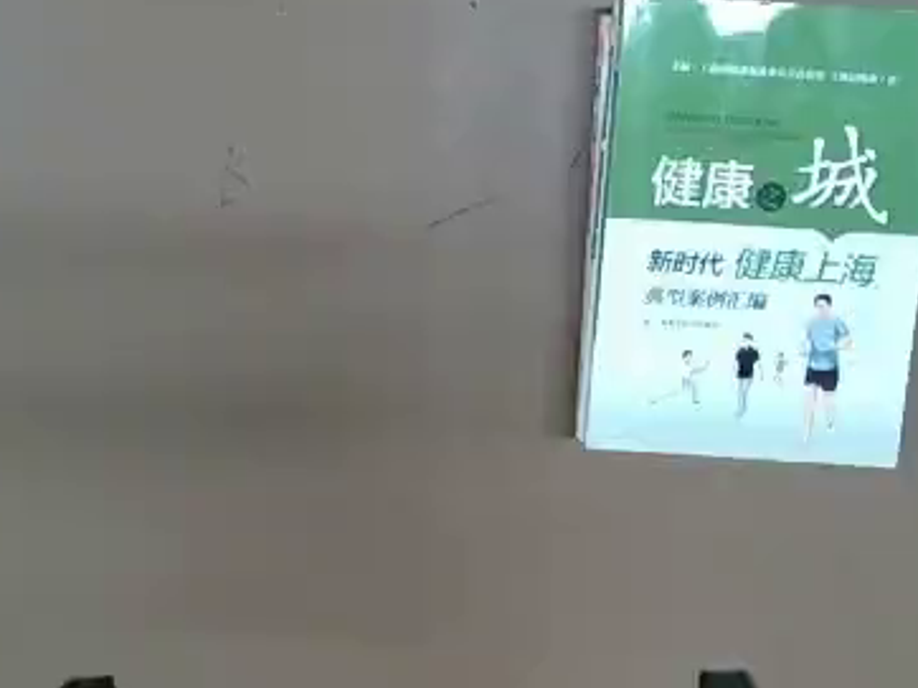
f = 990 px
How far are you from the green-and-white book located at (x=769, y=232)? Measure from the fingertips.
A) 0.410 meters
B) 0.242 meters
A
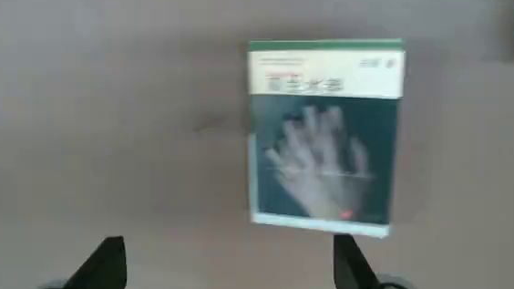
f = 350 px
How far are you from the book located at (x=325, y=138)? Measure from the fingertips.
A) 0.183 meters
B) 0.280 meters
B
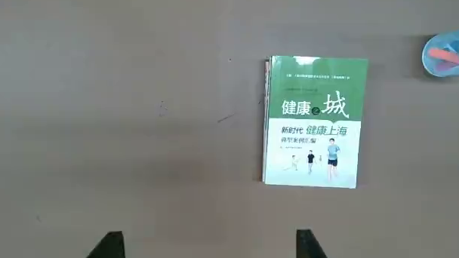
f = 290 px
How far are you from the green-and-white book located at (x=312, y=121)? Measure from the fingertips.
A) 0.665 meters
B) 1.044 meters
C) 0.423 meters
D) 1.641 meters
C
